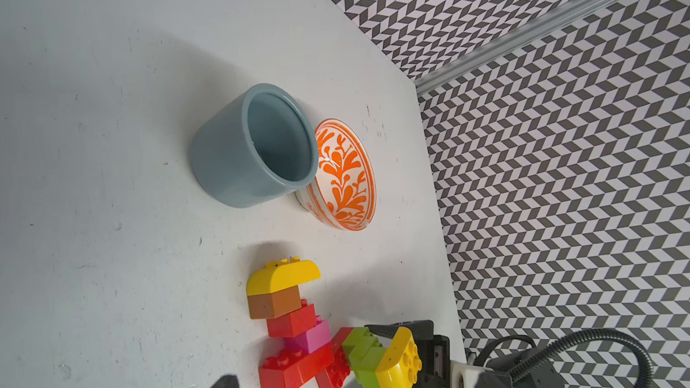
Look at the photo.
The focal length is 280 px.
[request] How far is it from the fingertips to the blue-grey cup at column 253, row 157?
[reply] about 14.8 centimeters
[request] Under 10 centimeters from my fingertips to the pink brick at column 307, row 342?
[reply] no
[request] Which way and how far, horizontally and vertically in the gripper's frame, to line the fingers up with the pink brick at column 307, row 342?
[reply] left 3.2 centimeters, down 12.4 centimeters
